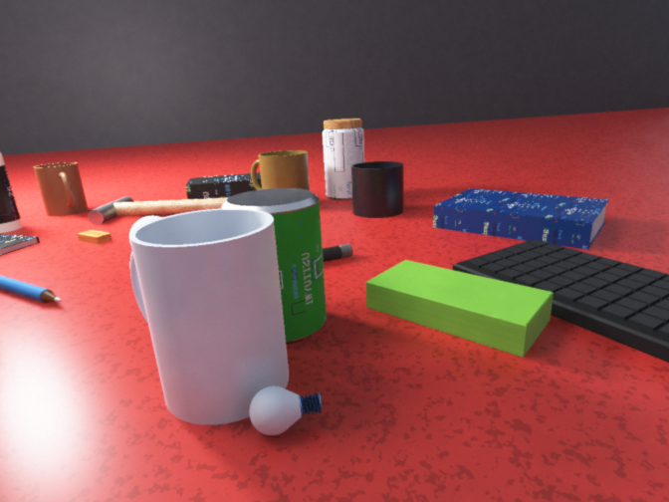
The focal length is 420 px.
Camera distance of the block near (95, 237)?
Options: 1264 millimetres | 610 millimetres
=> 610 millimetres
Calculate the distance from point (306, 206) to the block near (95, 237).
Options: 952 millimetres | 447 millimetres
=> 447 millimetres
whats closer to the camera the hammer near (150, 208) or point (180, 360)
Options: the hammer near (150, 208) | point (180, 360)
=> point (180, 360)
depth of point (94, 33)
Options: 2280 millimetres | 673 millimetres | 366 millimetres | 1239 millimetres
=> 2280 millimetres
So which is further, point (191, 162) or the mug near (282, 170)?
Options: point (191, 162) | the mug near (282, 170)
=> point (191, 162)
Find the depth of point (142, 228).
Options: 254 millimetres | 128 millimetres
=> 254 millimetres
Given 400 millimetres, is point (242, 446) nearer the camera than that?
Options: No | Yes
=> Yes
